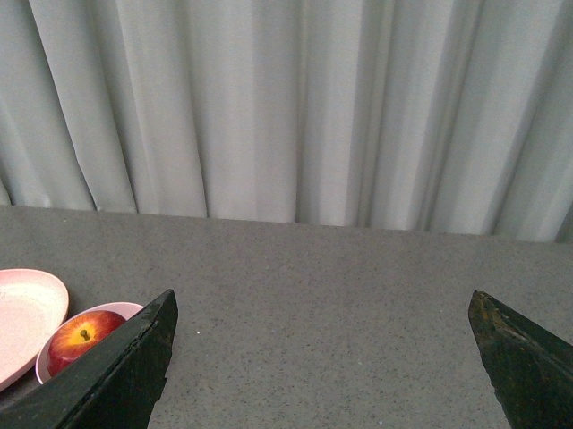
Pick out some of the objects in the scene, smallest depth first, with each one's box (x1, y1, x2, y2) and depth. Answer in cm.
1. red apple: [47, 310, 125, 376]; 37.1 cm
2. pink bowl: [35, 302, 143, 383]; 44.3 cm
3. pink plate: [0, 269, 69, 391]; 50.1 cm
4. white curtain: [0, 0, 573, 241]; 57.7 cm

